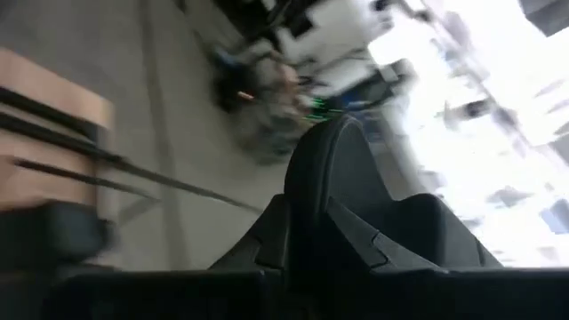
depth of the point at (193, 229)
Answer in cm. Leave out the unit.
216.3
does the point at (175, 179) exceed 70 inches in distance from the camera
yes
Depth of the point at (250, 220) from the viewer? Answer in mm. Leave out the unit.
2985
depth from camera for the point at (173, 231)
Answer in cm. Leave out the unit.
196.9
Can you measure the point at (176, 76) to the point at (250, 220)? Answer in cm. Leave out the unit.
171.7
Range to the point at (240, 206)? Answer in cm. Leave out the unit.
294.3
